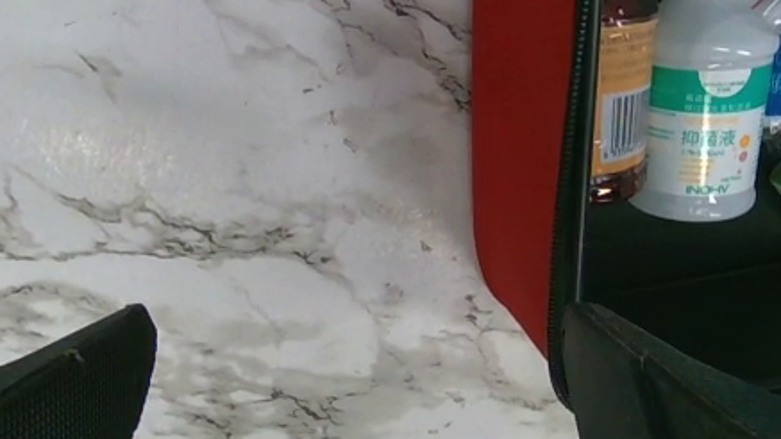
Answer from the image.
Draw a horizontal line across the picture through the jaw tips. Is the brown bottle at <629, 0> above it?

Yes.

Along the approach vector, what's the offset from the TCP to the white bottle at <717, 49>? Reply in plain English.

0.11 m along the approach axis.

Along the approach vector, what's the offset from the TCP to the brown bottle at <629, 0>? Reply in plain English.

0.11 m along the approach axis.

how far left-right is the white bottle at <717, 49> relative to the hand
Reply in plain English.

It comes to 0.11 m right.

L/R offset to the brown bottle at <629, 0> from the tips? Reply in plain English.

It's 0.08 m right.

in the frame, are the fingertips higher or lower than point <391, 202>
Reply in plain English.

The fingertips are lower in the frame.

